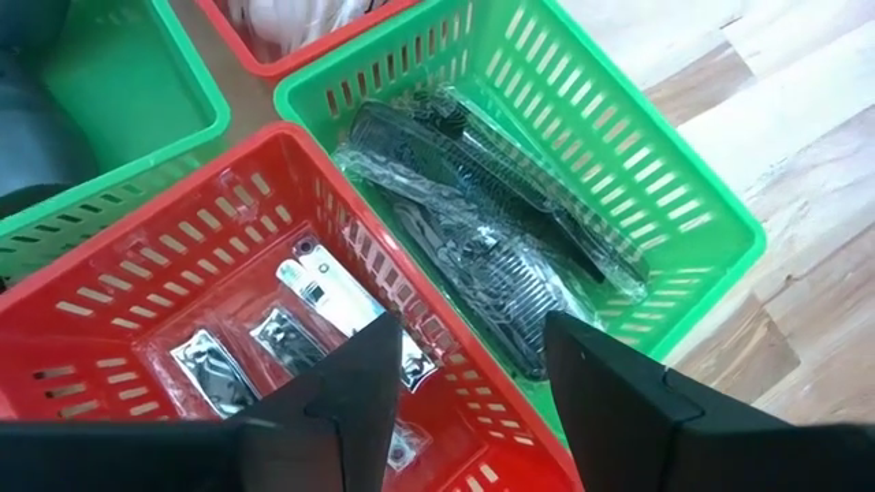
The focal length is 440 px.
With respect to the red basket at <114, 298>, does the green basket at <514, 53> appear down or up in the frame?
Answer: Up.
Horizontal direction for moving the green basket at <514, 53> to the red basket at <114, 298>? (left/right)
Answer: Left.
